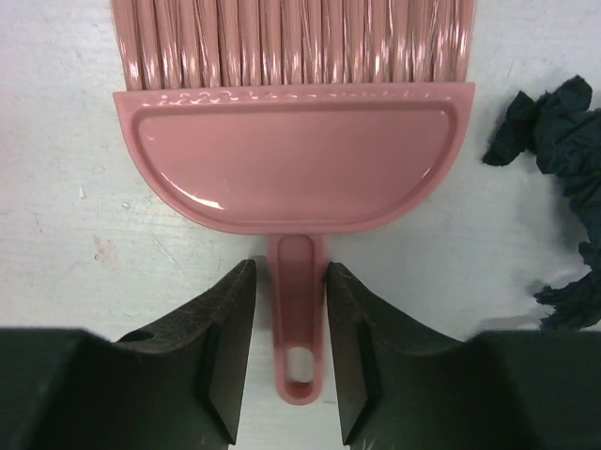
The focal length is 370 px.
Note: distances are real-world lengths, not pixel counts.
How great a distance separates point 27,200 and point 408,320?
0.150 metres

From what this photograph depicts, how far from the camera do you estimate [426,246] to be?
14.7 cm

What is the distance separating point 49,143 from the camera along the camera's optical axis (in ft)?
0.457

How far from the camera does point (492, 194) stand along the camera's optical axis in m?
0.140

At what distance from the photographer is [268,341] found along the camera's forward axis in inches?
6.36

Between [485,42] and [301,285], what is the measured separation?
109 millimetres

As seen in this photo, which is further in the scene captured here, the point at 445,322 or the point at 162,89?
the point at 445,322

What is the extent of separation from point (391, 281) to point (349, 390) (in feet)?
0.221

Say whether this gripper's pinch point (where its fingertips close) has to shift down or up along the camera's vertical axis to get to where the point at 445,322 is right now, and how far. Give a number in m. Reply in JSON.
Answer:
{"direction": "down", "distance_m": 0.024}

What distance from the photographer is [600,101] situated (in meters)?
0.129

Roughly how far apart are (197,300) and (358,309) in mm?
43

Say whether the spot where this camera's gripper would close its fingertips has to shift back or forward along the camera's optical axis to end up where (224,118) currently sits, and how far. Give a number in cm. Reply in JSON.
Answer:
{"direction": "back", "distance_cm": 2.1}

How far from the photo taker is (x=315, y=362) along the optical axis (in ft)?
0.527

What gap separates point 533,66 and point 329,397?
15.6cm

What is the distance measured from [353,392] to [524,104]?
0.349ft

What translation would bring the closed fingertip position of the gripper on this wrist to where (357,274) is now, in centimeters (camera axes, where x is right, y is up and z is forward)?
(2.7, -0.2, 0.2)

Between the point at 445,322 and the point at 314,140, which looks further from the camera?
the point at 445,322

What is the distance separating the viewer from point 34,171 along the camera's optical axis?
14.3 centimetres

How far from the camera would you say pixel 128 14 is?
0.124m

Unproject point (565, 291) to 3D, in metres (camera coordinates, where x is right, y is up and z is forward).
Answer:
(0.102, -0.026, 0.140)

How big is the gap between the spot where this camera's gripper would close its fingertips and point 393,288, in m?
0.043

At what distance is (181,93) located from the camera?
0.410ft

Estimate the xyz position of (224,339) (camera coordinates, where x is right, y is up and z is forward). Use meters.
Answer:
(-0.017, -0.027, 0.086)

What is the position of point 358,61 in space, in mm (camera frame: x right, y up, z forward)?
(20, 54, 122)
